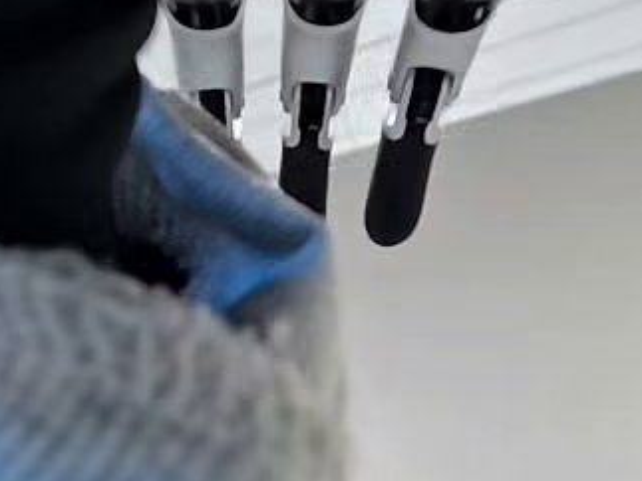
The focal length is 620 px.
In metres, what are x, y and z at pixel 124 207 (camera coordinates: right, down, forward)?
(-0.030, -0.005, 0.092)

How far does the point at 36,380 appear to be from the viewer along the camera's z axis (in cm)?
6.7

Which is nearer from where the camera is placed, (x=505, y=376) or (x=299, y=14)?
(x=299, y=14)

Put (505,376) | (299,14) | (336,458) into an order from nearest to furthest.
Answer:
1. (336,458)
2. (299,14)
3. (505,376)

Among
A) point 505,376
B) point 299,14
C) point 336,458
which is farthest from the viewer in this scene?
point 505,376

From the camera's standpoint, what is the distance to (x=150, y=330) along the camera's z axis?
0.237ft

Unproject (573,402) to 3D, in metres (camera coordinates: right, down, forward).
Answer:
(0.171, 0.112, 0.454)

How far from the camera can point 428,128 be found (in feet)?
0.532

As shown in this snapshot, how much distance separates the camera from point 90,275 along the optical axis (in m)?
0.074

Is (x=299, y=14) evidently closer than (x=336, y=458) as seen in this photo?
No

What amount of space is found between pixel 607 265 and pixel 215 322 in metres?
0.460

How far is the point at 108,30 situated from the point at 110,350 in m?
0.035

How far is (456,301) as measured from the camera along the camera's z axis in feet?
1.680

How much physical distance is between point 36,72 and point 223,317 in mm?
44

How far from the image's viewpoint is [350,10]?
13.4 cm

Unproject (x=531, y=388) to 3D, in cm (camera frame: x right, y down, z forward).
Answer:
(14.8, 10.6, 46.5)

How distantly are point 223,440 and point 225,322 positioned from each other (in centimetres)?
2.2

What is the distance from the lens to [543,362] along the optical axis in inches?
18.51

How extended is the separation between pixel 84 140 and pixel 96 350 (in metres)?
0.024

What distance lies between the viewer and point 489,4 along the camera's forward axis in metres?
0.127

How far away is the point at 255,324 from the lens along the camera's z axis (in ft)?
0.303

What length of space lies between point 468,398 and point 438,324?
0.201ft
